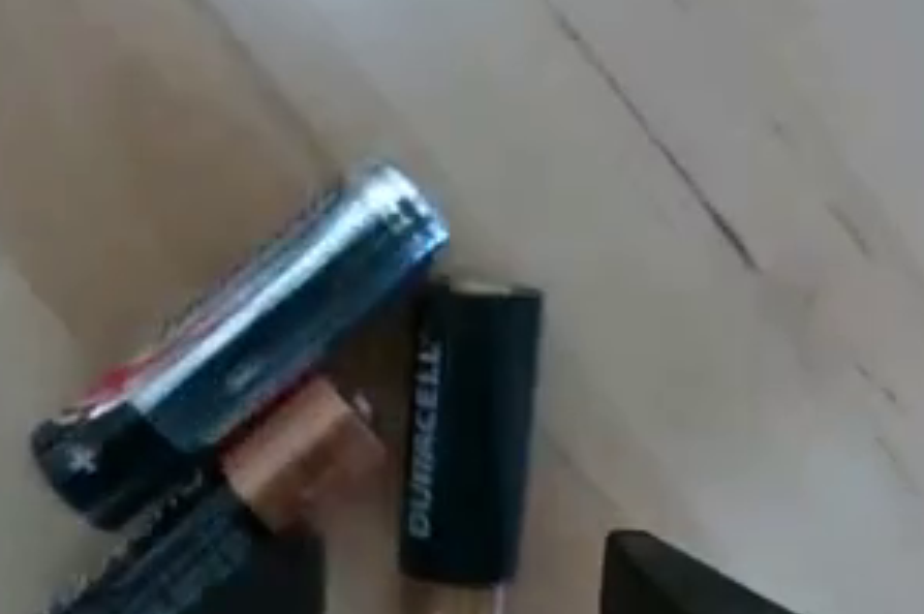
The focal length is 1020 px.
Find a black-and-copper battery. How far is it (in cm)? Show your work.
Position in the image: (479, 317)
Edge pixels: (403, 490), (526, 501)
Size in the image = sqrt((526 - 403)^2 + (501 - 490)^2) = 123 px
True size ≈ 1.4 cm
Distance from the camera = focal length * true size / size in the image = 1020 * 1.4 / 123 = 11.6 cm
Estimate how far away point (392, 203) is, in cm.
10.3
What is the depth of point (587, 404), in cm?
12.1
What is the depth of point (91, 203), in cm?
11.1
